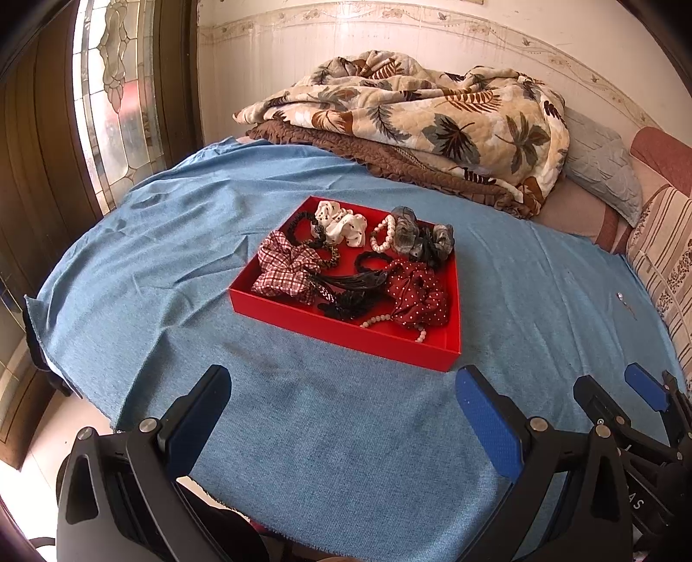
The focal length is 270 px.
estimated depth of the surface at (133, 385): 18.7 cm
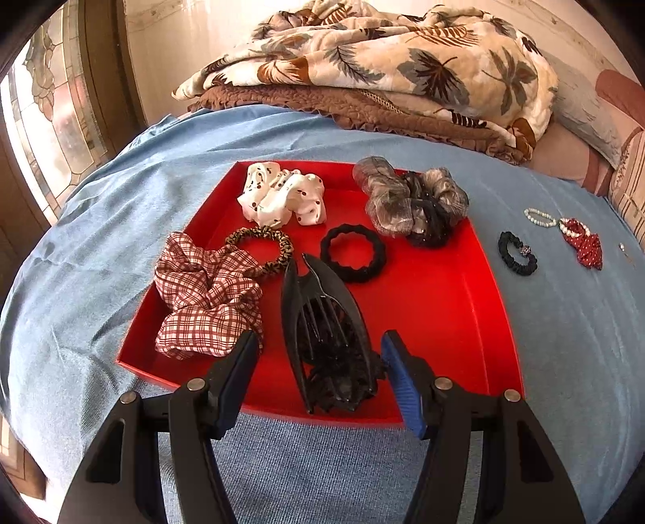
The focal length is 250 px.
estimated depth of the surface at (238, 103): 47.3 cm
